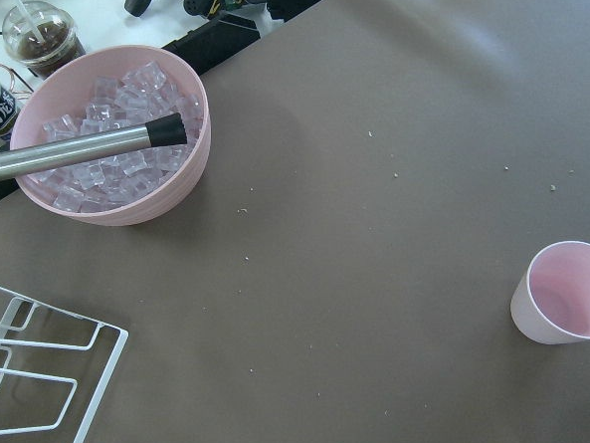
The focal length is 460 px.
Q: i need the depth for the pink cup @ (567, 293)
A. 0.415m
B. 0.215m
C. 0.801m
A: A
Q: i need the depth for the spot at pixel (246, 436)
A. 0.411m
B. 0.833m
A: A
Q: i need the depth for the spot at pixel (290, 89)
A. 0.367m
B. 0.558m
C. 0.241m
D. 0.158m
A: B
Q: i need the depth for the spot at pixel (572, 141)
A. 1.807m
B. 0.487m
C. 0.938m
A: B
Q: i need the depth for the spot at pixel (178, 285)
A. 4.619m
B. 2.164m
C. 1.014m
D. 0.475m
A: D
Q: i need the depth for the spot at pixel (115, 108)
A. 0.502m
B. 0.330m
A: A
